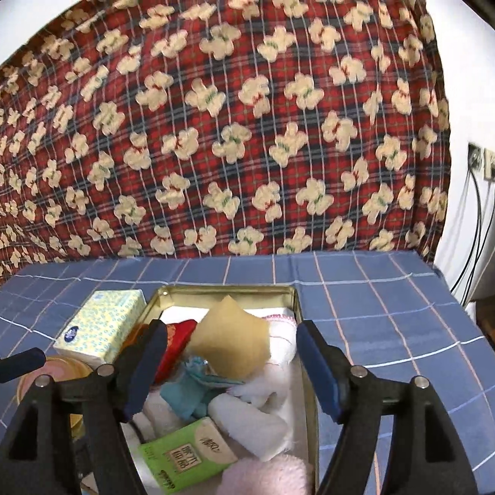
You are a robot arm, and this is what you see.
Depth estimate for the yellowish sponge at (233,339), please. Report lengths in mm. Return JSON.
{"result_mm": 184}

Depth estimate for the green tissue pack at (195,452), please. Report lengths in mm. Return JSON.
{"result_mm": 137}

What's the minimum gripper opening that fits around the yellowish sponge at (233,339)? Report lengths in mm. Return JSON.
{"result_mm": 68}

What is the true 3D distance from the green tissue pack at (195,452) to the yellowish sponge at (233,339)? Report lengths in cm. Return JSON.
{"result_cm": 10.3}

